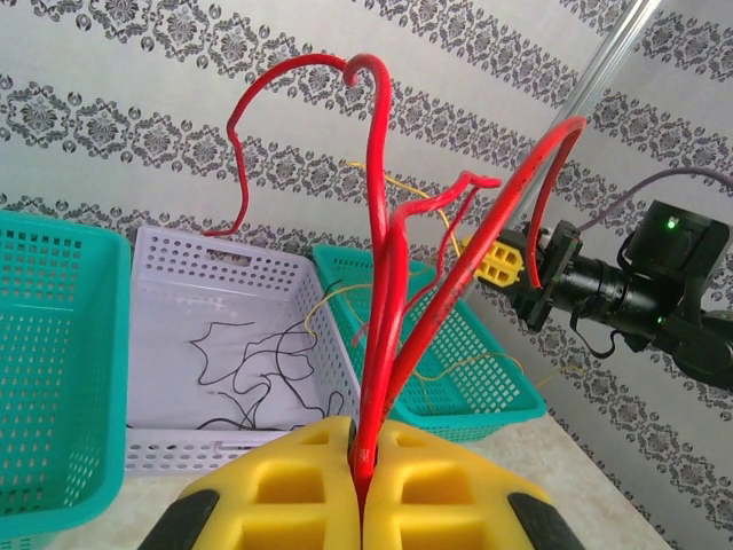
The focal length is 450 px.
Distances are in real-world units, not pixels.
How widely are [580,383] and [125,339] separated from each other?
77.3 centimetres

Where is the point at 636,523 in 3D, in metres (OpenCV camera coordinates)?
(0.410, 0.361, 0.658)

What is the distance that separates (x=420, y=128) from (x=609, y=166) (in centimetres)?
36.5

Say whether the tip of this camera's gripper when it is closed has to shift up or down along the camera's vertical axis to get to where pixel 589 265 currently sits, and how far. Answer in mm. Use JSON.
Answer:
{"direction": "up", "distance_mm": 47}

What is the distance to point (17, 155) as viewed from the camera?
48.8 cm

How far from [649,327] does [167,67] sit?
571mm

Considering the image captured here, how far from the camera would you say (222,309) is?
0.655m

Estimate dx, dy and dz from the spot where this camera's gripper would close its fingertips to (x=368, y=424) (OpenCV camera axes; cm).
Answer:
(0.1, -1.2, -2.4)

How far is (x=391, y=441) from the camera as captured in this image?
8.1 cm

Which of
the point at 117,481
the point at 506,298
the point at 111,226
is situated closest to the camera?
the point at 117,481

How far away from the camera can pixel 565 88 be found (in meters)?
0.828

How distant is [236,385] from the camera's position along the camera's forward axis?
55.3cm

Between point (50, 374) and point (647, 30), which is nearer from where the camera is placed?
point (50, 374)

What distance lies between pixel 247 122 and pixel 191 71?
92 millimetres

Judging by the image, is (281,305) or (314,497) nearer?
(314,497)

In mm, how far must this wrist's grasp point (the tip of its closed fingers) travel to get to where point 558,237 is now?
367

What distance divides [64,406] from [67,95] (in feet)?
1.064

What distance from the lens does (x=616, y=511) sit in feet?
2.175

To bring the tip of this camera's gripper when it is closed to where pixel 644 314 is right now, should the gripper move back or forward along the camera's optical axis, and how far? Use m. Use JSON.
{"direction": "forward", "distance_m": 0.316}

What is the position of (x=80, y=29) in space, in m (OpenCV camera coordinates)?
(-0.279, -0.251, 0.448)

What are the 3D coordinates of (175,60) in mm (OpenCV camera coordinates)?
(-207, -247, 505)

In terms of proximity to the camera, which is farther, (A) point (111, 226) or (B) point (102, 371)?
(A) point (111, 226)

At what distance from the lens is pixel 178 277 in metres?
0.654

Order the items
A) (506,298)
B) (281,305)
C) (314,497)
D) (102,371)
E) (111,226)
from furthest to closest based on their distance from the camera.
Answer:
(506,298), (281,305), (111,226), (102,371), (314,497)

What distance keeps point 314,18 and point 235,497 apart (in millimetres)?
601

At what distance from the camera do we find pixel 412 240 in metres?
0.896

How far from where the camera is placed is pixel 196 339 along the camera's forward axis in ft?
1.923
